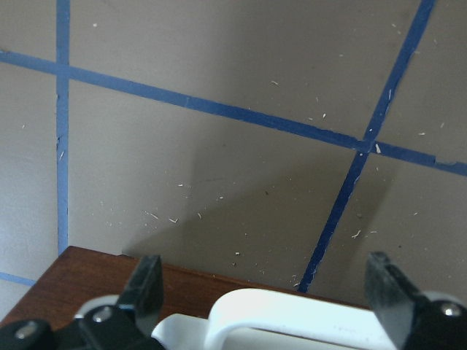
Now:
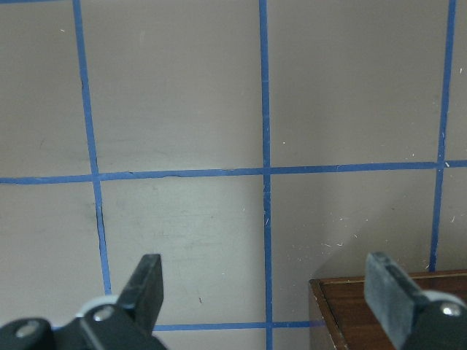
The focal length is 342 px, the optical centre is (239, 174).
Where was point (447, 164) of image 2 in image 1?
[378, 148]
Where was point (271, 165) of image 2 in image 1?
[70, 63]
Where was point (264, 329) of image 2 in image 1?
hidden
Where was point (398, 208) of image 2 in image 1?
[276, 194]
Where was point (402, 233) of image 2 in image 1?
[272, 231]
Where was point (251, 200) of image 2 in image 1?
[35, 115]
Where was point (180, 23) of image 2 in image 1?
out of view
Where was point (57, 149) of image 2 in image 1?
out of view
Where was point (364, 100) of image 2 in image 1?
out of view
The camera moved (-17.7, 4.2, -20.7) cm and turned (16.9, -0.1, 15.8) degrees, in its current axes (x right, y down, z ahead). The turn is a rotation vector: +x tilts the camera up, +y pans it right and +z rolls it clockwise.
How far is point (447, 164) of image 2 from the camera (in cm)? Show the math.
In image 1: (378, 148)
Lens distortion: small
Without the rotation = (378, 148) rotated by (-16.9, 0.1, -15.8) degrees = (381, 211)
Parallax in x = 381 − 447 = -66 px
Pixels from centre = 381 − 239 = 142 px
Depth = (focal length × move right − pixels from centre × move ahead) / parallax = (342 × (-17.7) − 142 × (-20.7)) / (-66) = (-6053.4 − (-2939.4)) / (-66) = -3114 / (-66) = 47.2 cm
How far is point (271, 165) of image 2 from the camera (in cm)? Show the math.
In image 1: (70, 63)
Lens distortion: small
Without the rotation = (70, 63) rotated by (-16.9, 0.1, -15.8) degrees = (66, 214)
Parallax in x = 66 − 271 = -205 px
Pixels from centre = 66 − 239 = -173 px
Depth = (focal length × move right − pixels from centre × move ahead) / parallax = (342 × (-17.7) − (-173) × (-20.7)) / (-205) = (-6053.4 − 3581.1) / (-205) = -9634.5 / (-205) = 47.0 cm
